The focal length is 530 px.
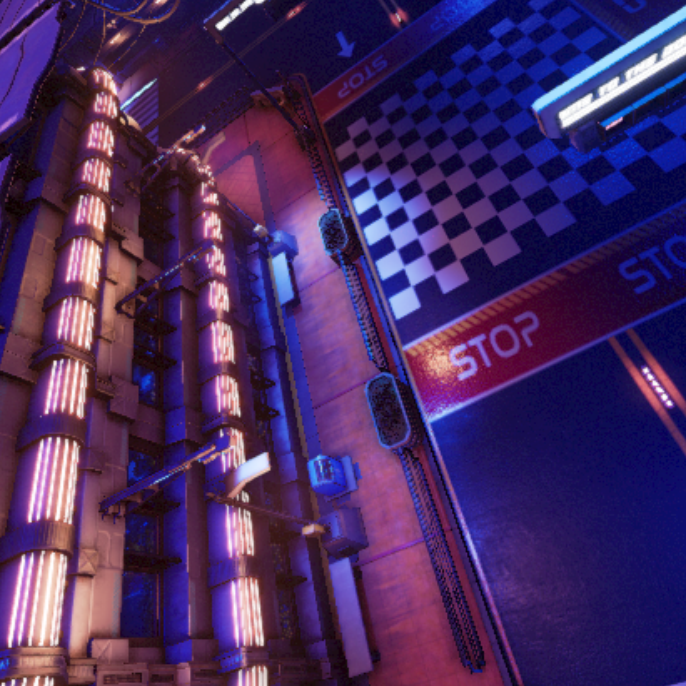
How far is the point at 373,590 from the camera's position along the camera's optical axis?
15.2 meters

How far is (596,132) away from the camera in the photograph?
388 inches

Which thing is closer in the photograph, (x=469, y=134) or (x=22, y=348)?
(x=22, y=348)

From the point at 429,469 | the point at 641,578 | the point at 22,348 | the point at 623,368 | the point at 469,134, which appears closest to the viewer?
the point at 22,348

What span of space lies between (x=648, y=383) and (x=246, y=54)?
102 ft

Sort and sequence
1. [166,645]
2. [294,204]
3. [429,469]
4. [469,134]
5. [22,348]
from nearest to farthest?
[22,348] → [166,645] → [429,469] → [469,134] → [294,204]

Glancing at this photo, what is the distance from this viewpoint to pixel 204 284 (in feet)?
54.3

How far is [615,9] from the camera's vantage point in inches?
726

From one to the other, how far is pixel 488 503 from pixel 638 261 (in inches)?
304

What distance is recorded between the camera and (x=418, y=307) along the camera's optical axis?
18.1m

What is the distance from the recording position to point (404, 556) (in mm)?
15088

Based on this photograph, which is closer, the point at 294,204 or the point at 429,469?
the point at 429,469

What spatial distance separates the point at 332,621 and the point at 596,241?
42.5ft

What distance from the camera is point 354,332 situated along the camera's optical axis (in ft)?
61.8

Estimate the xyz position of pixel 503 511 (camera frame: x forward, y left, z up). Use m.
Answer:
(14.38, -4.03, -4.14)

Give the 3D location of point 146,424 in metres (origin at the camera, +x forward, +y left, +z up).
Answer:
(13.06, 4.75, -1.88)

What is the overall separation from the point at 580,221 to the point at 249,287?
40.3 ft

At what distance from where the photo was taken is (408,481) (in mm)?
14408

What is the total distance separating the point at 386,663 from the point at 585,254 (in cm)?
1211

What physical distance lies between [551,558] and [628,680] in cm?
245

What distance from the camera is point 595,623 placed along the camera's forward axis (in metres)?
12.6

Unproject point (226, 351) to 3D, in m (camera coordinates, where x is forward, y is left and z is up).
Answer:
(15.16, 3.33, -0.15)

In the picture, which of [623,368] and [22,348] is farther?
[623,368]
